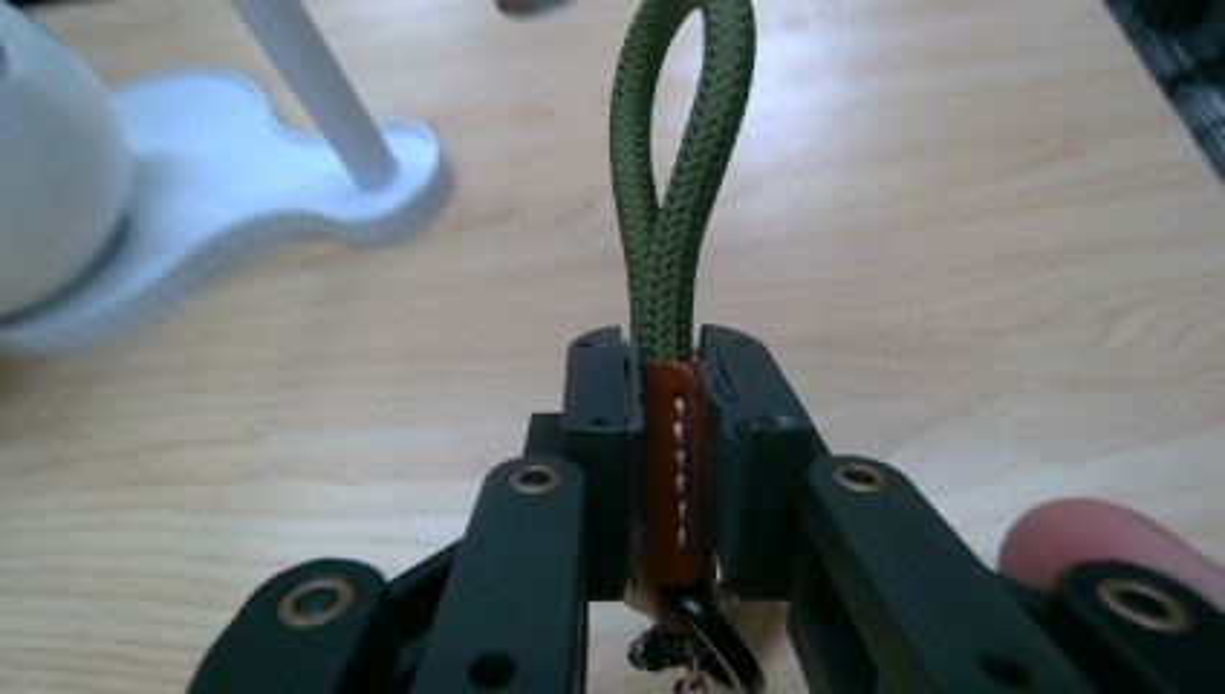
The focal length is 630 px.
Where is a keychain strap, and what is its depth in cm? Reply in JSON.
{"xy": [660, 226], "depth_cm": 9.7}
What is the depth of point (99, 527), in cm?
21.5
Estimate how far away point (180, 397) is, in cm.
23.8
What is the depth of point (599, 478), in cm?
8.0
